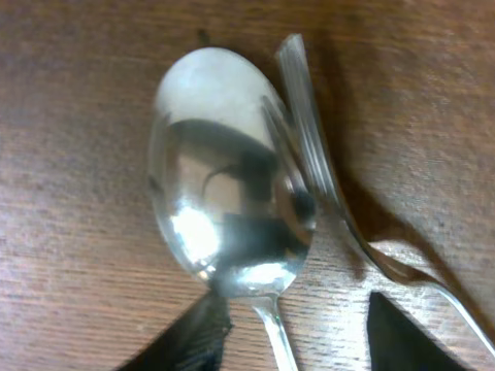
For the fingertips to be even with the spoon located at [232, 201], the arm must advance 0.006 meters.
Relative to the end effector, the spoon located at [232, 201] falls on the left.
